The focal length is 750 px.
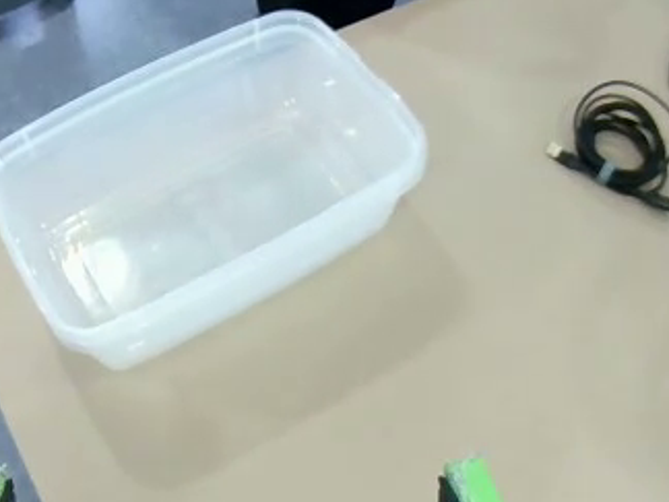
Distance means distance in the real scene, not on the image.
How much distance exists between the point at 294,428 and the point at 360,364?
0.256ft

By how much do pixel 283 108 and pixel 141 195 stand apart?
0.535ft

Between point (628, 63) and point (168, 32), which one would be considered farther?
point (168, 32)

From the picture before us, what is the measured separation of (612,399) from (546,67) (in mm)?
383

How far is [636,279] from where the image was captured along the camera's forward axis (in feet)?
2.233

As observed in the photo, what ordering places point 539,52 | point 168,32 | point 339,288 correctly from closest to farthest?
1. point 339,288
2. point 539,52
3. point 168,32

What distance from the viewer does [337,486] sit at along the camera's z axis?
56.9 cm

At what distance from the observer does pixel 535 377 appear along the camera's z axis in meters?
0.625

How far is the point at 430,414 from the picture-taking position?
0.604 metres

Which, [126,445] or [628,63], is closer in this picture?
[126,445]

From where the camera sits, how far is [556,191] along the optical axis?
723 millimetres

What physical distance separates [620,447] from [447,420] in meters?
0.156

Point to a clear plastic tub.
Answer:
[201,176]

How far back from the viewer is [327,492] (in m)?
0.566

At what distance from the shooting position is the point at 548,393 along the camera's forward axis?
0.618 metres

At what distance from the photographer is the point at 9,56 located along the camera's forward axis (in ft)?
6.403

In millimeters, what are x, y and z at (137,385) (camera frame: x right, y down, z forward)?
(-162, 111, 598)

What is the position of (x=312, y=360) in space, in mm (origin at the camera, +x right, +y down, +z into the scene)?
(-17, 91, 621)
